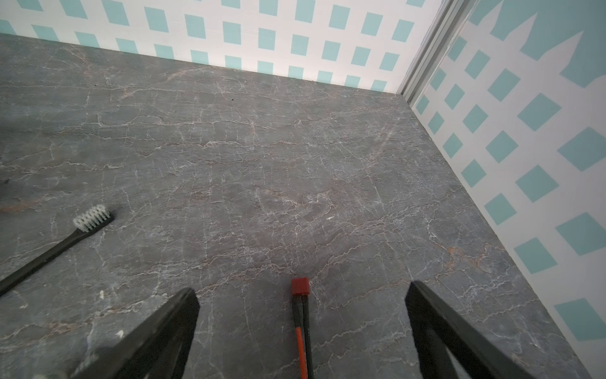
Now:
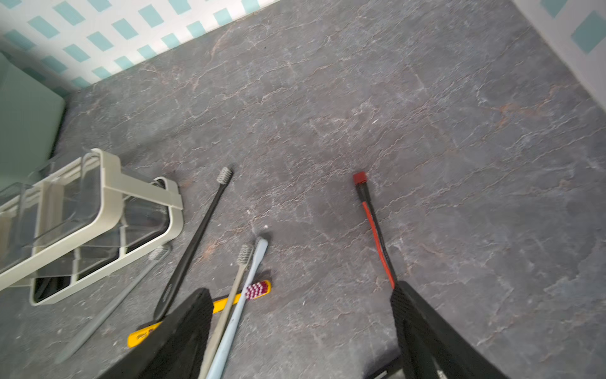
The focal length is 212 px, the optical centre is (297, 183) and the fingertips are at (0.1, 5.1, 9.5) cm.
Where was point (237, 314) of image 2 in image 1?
out of view
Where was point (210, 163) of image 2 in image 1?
[82, 191]
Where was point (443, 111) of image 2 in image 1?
[398, 233]
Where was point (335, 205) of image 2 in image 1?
[255, 321]
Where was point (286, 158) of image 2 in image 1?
[208, 225]
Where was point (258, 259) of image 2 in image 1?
out of view
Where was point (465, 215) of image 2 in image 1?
out of view
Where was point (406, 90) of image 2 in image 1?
[364, 197]
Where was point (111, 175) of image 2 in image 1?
out of view
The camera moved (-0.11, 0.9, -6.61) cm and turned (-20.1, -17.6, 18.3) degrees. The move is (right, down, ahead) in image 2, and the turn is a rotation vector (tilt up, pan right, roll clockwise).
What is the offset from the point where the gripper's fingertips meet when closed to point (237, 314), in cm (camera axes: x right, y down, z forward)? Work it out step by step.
Same point in image 1: out of view, so can't triangulate
Depth by eye ≈ 22.8 cm
Right of the camera ≈ -6.5 cm
Down from the camera ≈ 13.1 cm
Offset = (right, down, depth) - fingertips = (-6.5, 13.1, 22.8) - (0.1, 5.1, 9.5) = (-6.6, 8.0, 13.3) cm
Between the fingers? no
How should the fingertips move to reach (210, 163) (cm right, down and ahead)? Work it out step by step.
Same point in image 1: (82, 191)
Lens distortion: small
With the camera's turn undone = (82, 191) rotated by (20.1, 17.6, -18.3) degrees = (184, 167)
Shift in x = 184 - 210 = -26 px
Pixels from centre = 184 - 297 = -113 px
Depth = (focal length * move right - pixels from centre * move ahead) / shift = (212 * (-0.11) - (-113) * (-6.61)) / (-26) = (-23.32 - 746.93) / (-26) = -770.25 / (-26) = 29.6 cm
Right of the camera ≈ -12.3 cm
Down from the camera ≈ -2.5 cm
Offset = (right, down, depth) - fingertips = (-12.3, -2.5, 29.6) - (0.1, 5.1, 9.5) = (-12.4, -7.6, 20.1) cm
Between the fingers? no
